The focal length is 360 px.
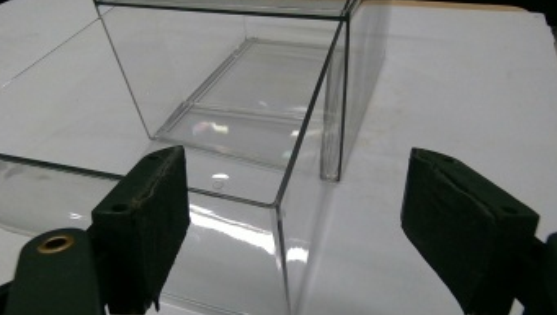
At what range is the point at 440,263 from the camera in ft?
0.276

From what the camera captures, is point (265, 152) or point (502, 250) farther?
point (265, 152)

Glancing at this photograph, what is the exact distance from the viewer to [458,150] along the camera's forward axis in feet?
0.830

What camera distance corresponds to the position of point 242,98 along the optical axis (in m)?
0.302

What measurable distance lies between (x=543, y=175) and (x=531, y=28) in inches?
9.25

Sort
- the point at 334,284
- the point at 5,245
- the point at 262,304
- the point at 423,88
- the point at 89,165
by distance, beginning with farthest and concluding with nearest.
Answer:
the point at 423,88
the point at 89,165
the point at 5,245
the point at 334,284
the point at 262,304

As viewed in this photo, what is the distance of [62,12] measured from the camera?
0.527 metres

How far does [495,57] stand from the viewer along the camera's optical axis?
344 mm

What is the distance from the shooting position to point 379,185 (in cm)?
23.4

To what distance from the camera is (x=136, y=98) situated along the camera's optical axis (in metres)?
0.253

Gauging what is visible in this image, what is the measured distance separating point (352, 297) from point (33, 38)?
0.514 metres

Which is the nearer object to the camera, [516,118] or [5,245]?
[5,245]

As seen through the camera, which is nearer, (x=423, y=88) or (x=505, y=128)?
(x=505, y=128)

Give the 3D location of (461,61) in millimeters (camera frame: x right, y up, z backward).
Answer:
(174, 92, -343)

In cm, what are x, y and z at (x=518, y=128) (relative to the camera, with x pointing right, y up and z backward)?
(17.8, 2.2, -26.8)

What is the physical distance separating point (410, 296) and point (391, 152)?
0.351 feet

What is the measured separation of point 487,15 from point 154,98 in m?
0.388

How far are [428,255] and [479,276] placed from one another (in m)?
0.017

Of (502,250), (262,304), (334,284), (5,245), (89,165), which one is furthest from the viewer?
(89,165)

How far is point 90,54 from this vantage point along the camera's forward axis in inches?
9.48

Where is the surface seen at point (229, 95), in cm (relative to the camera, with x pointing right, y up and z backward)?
(-4.2, 5.2, -30.0)

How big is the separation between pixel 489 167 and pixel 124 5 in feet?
0.824

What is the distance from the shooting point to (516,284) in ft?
0.232
